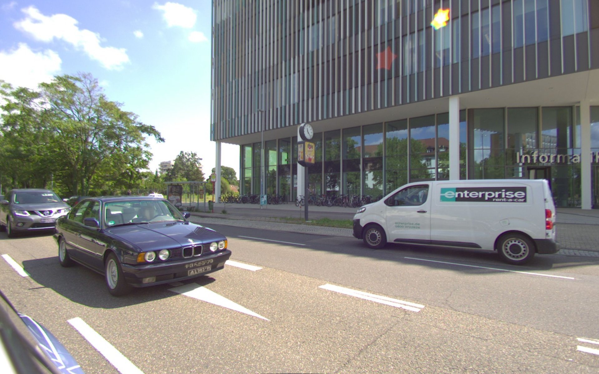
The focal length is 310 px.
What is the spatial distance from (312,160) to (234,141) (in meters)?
25.0

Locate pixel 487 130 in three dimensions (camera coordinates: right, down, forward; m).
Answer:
(20.45, -5.78, 33.08)

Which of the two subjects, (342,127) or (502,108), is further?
(342,127)

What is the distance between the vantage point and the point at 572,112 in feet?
80.1

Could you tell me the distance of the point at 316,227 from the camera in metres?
14.8

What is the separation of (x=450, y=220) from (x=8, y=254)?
10.3 m

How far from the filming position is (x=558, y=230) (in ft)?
21.1

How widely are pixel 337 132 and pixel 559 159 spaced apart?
19.6 metres

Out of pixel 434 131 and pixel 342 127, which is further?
pixel 342 127

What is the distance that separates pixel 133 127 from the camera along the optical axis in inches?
1734

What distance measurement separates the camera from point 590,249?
19.9 feet

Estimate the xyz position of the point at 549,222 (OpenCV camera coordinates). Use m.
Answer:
(5.24, 0.74, 6.39)

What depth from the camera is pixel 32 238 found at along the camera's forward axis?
9.84 meters

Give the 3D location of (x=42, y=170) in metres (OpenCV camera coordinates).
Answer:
(-32.93, -2.00, 40.68)

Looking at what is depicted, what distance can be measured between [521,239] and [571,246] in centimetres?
80

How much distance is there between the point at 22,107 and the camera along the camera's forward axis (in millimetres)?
33581

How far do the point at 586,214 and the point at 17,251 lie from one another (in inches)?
491

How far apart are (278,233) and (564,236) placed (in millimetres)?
8368

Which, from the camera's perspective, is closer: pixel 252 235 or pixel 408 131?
pixel 252 235

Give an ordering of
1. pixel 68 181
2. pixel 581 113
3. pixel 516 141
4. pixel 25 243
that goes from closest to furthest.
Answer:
pixel 25 243 → pixel 581 113 → pixel 516 141 → pixel 68 181

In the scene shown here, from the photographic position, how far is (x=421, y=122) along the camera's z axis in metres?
29.8

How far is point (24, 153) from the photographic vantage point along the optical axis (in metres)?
46.2

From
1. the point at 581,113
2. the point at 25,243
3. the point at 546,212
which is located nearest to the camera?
the point at 546,212
